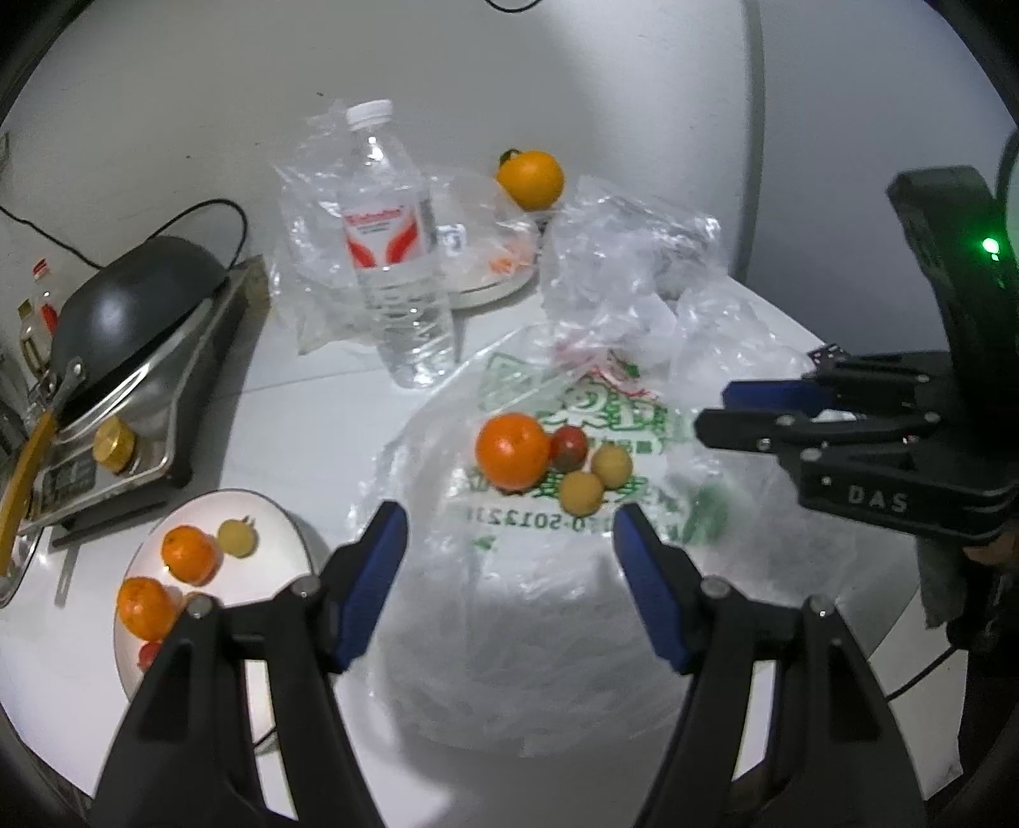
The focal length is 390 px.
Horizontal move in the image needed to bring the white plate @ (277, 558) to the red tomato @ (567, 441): right.
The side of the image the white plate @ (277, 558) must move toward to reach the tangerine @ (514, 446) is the right.
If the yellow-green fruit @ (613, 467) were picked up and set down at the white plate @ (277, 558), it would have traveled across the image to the left.
